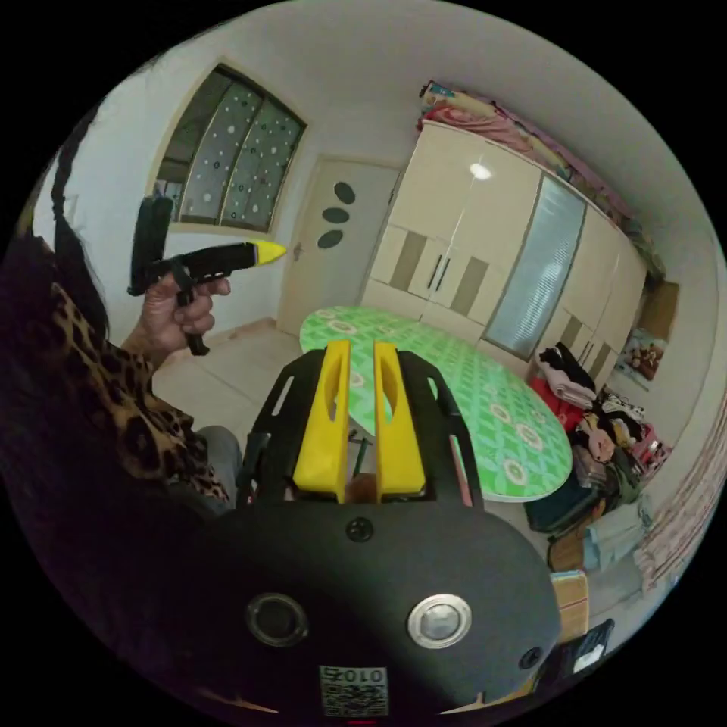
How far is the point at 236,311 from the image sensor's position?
1897 millimetres

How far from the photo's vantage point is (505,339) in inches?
53.43

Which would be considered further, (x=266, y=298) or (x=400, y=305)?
(x=266, y=298)

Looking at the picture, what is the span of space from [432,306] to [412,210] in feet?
2.234

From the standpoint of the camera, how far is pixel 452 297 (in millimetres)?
1319

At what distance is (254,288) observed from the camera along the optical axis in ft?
6.551

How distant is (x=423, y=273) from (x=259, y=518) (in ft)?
4.957

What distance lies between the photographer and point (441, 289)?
1320 millimetres

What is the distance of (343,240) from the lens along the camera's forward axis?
6.396ft

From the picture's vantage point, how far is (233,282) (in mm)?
1701

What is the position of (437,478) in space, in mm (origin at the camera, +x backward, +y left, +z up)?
(-61, -23, -34)

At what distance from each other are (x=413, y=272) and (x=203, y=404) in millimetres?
1682

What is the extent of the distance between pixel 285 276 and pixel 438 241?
1.819 metres

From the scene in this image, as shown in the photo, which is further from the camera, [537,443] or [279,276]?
[279,276]

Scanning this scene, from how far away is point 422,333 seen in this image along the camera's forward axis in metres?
0.998

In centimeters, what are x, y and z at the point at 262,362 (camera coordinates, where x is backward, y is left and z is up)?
(-181.8, 94.7, 9.6)

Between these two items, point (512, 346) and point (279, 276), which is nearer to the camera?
point (512, 346)

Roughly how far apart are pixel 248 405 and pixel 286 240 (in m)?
1.895

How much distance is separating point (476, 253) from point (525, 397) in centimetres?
98.2

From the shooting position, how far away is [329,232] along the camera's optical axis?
1953mm

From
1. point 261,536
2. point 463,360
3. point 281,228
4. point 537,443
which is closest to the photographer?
point 261,536

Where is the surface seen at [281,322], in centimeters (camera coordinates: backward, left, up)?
(-252.3, 106.5, 63.6)

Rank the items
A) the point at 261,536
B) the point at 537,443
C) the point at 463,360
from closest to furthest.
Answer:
the point at 261,536 → the point at 537,443 → the point at 463,360
